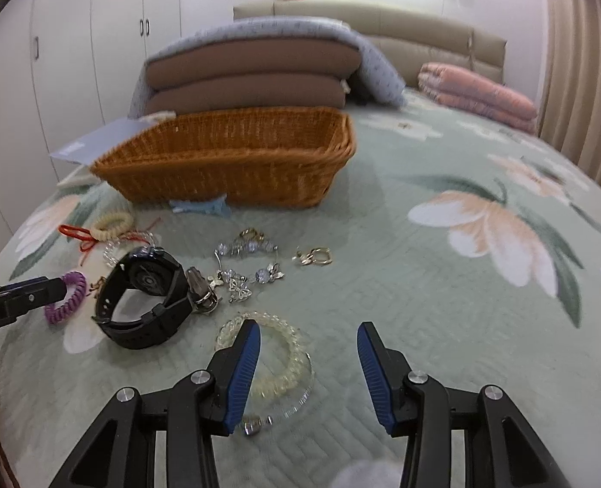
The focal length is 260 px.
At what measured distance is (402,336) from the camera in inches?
5.57

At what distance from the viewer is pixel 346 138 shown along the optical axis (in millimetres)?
217

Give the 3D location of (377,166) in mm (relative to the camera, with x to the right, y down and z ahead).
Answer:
(102, -105, 330)

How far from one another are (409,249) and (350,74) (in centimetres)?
67.1

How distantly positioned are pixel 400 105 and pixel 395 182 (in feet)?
1.829

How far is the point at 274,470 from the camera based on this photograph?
88mm

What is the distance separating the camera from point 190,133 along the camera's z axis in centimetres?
35.3

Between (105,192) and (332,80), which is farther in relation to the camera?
(332,80)

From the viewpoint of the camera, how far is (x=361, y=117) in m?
0.574

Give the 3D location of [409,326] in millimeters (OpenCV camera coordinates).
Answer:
(67, 50, 147)

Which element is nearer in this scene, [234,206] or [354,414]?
[354,414]

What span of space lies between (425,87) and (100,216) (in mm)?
1573

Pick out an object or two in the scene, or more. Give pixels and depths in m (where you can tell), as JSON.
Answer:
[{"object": "pale beaded bracelet", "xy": [284, 360]}, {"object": "gold earrings", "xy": [316, 256], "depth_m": 0.196}, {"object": "black watch", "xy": [147, 300], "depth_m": 0.167}]

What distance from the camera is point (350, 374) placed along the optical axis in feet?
0.412

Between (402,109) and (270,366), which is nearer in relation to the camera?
(270,366)

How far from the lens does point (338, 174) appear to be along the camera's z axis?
308 mm

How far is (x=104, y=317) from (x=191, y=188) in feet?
0.471

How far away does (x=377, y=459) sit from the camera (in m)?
0.089
